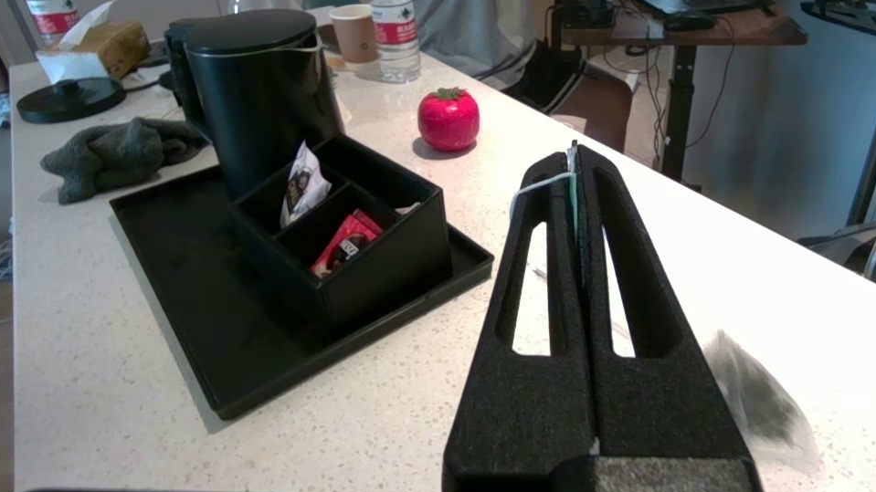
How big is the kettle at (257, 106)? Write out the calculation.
Real span ≈ 15.9 cm
Edge pixels: (233, 15), (275, 171)
Span in pixels = √((275 − 233)² + (171 − 15)²) = 162 px
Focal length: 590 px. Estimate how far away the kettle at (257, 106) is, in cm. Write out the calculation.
Depth = focal length × real span / span in pixels = 590 × 15.9 / 162 = 57.9 cm
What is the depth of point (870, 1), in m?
1.260
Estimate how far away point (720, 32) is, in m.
1.259
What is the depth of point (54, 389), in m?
0.439
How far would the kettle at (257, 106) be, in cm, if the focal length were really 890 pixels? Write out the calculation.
Depth = focal length × real span / span in pixels = 890 × 15.9 / 162 = 87.4 cm
